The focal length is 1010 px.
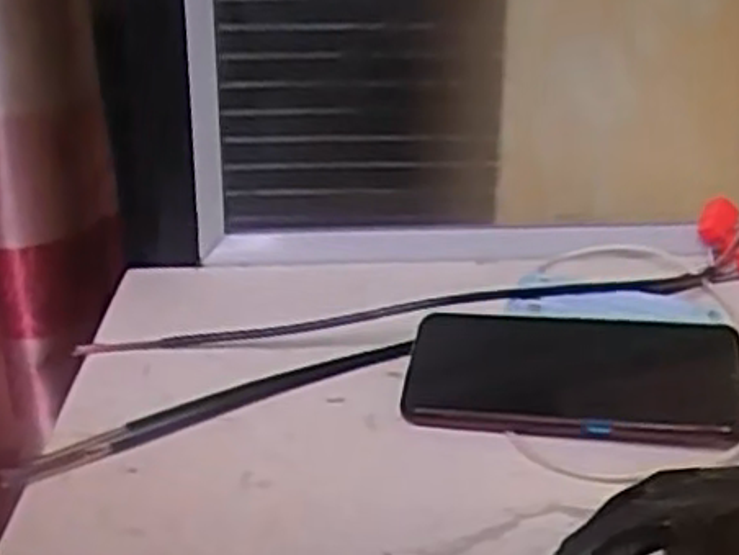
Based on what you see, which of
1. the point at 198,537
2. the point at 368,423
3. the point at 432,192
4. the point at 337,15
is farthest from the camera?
the point at 432,192

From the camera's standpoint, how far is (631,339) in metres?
0.509

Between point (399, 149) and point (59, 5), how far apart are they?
0.259 meters

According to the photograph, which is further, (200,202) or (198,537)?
(200,202)

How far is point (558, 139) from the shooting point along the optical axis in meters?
0.762

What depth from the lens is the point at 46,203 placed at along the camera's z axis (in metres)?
0.777

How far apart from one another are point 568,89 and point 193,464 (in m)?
0.416

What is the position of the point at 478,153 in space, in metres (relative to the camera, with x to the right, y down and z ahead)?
(0.072, -0.082, 0.669)

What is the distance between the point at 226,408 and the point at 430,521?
0.451ft

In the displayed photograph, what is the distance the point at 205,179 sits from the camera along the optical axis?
0.629m

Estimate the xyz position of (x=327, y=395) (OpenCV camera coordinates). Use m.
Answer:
(-0.021, 0.060, 0.517)

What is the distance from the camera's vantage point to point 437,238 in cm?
69.1

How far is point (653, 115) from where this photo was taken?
2.554 ft

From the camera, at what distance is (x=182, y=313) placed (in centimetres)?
67.7

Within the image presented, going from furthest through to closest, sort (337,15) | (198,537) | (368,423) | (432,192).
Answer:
(432,192)
(337,15)
(368,423)
(198,537)

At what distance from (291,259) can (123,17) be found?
0.627ft

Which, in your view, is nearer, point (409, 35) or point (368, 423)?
point (368, 423)

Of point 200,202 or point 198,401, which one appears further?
point 200,202

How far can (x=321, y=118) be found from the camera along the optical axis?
652 mm

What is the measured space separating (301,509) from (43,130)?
0.444 m

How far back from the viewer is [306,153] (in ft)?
2.178

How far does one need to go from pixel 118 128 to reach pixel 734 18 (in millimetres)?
470

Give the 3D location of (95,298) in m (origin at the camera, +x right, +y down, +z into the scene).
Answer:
(-0.202, 0.016, 0.753)
